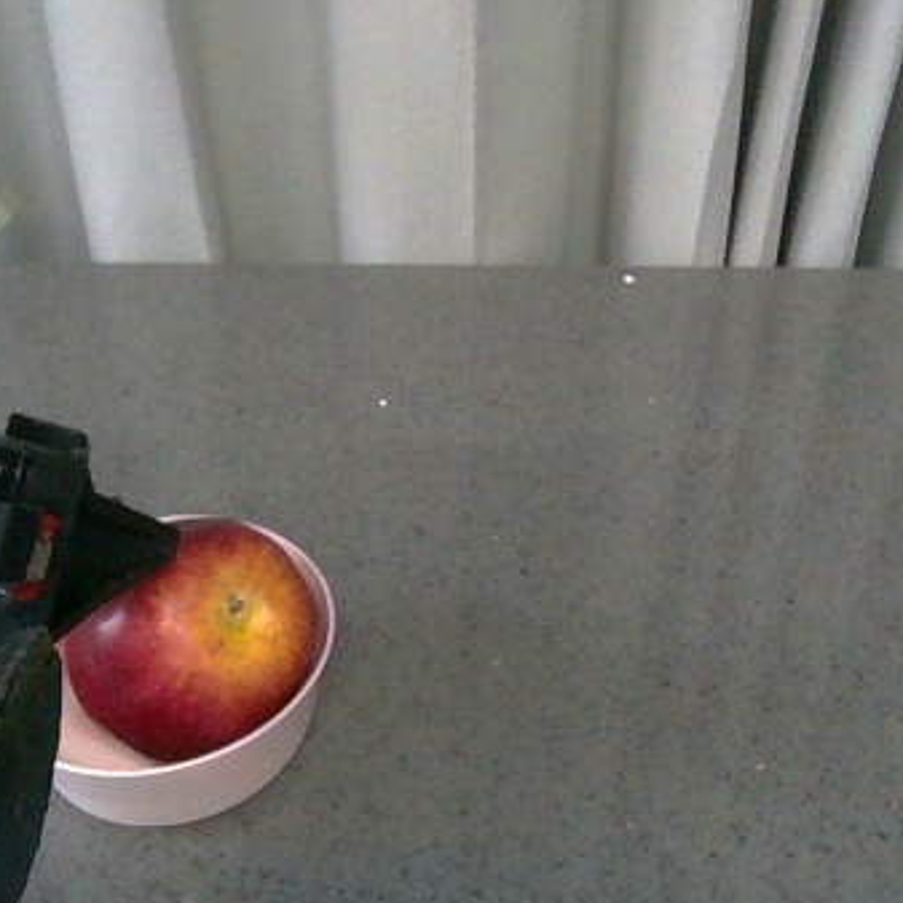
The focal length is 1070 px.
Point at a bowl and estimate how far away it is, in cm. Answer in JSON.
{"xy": [105, 781], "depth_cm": 33.8}
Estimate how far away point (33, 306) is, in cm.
67.7
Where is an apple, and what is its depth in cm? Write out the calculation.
Pixel: (202, 649)
Endpoints: (112, 730), (291, 561)
Size in the image = √((291 − 112)² + (730 − 561)²) = 246 px
Physical size ≈ 8.1 cm
Distance from the camera = focal length × physical size ÷ size in the image = 1070 × 8.1 ÷ 246 = 35.2 cm
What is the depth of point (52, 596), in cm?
30.7
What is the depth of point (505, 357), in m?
0.62
